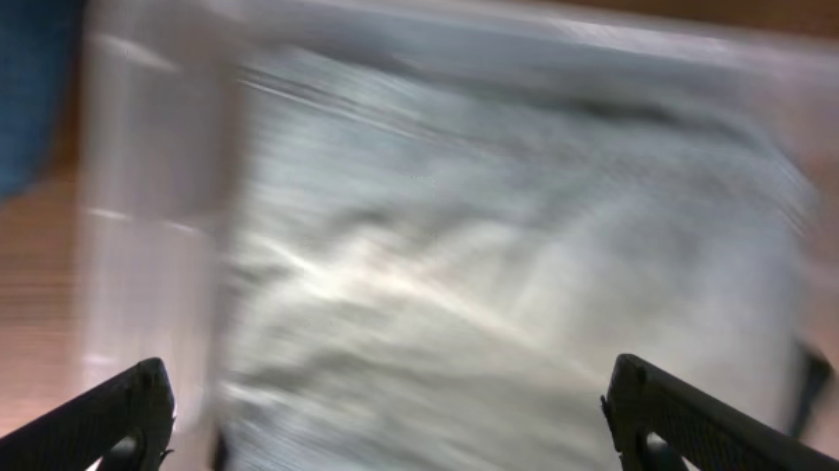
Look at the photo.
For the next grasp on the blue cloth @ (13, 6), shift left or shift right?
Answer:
left
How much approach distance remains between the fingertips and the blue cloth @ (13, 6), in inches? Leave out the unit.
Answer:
6.8
